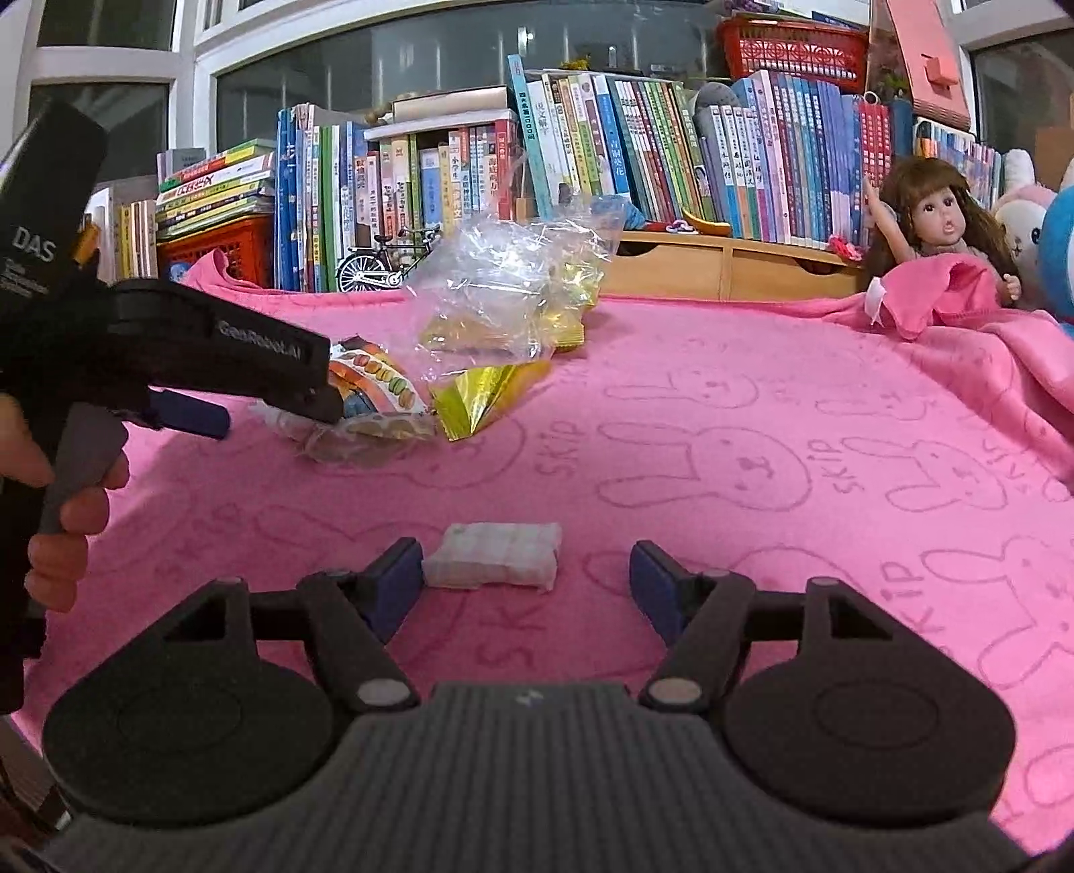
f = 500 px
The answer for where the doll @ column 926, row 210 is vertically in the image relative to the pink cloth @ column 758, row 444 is up.
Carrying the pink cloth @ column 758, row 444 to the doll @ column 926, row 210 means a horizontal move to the right in the frame.
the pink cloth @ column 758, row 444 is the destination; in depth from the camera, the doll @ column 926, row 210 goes closer
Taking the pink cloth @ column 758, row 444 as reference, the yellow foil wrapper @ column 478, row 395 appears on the left side in the photo.
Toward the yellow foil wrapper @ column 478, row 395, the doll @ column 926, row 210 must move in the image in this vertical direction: down.
